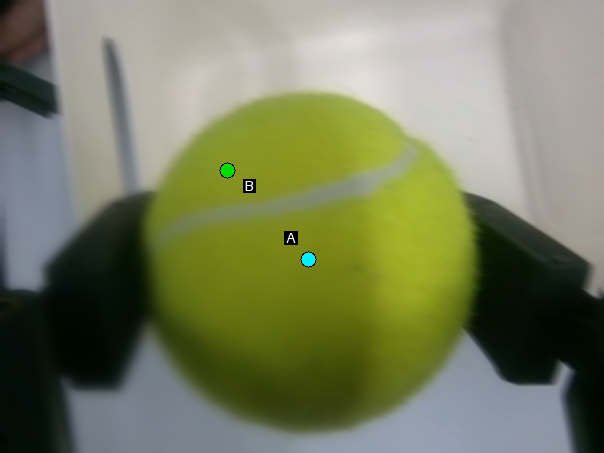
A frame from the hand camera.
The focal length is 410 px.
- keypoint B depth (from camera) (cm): 7.2
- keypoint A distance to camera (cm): 6.6
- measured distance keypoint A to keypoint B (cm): 2.2
